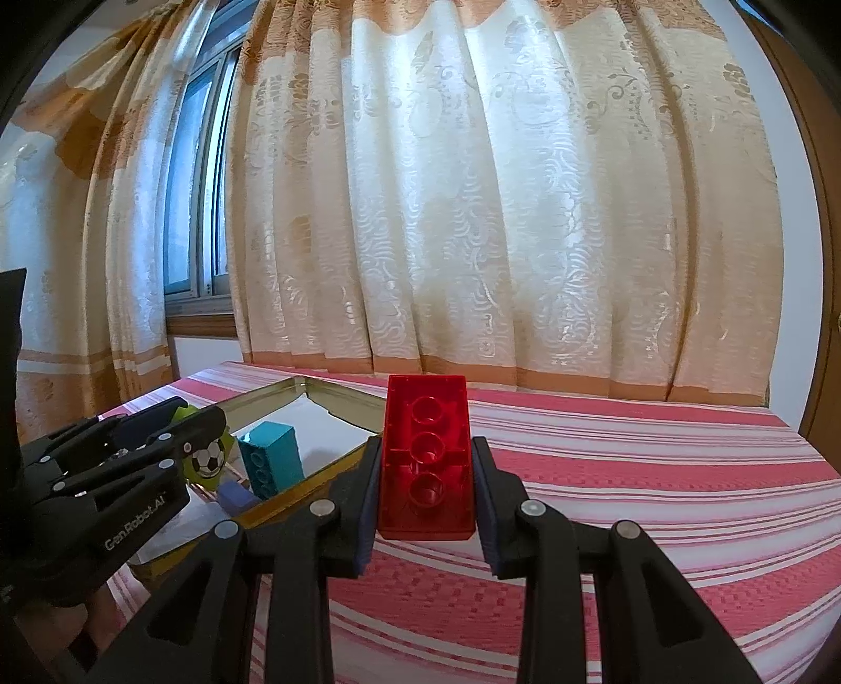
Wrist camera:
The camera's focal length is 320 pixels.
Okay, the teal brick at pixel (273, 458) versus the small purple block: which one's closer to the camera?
small purple block
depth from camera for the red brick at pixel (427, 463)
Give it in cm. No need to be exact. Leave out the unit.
10
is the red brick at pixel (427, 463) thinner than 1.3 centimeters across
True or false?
false
